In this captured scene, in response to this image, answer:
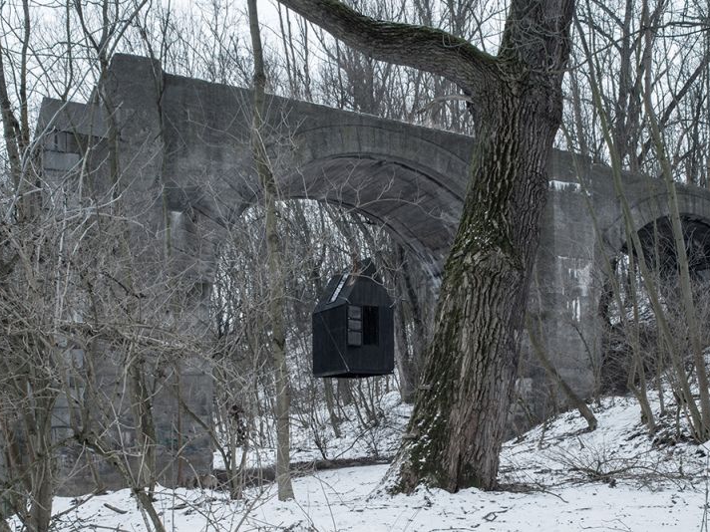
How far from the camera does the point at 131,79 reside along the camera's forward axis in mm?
9324

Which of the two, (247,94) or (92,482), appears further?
(247,94)

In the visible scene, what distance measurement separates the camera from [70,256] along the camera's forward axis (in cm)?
297

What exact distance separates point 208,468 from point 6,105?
218 inches

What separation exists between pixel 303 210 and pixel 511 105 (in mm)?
12678

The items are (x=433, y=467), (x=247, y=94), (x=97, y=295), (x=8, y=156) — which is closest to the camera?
(x=97, y=295)

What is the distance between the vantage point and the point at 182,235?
9484 mm

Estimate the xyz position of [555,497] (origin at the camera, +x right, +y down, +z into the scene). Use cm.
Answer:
(148, 171, 606)

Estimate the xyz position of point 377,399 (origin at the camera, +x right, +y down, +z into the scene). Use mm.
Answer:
(455, 2705, 16654)

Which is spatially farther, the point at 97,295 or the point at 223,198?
the point at 223,198

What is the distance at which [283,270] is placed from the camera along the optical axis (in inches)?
270

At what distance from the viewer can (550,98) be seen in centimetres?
658

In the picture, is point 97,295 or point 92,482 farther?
point 92,482

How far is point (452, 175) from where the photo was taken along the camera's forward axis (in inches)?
474

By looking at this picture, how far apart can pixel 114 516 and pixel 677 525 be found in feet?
13.6

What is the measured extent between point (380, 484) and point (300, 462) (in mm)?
5661

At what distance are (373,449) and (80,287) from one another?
10513mm

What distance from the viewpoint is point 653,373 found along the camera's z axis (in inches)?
485

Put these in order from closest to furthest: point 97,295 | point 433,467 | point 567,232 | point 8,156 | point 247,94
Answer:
point 97,295, point 8,156, point 433,467, point 247,94, point 567,232

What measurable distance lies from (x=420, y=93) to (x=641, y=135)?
8516mm

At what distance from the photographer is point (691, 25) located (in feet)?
15.5

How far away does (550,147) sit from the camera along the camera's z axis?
6726 mm

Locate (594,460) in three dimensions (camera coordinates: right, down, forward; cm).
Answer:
(211, 171, 724)
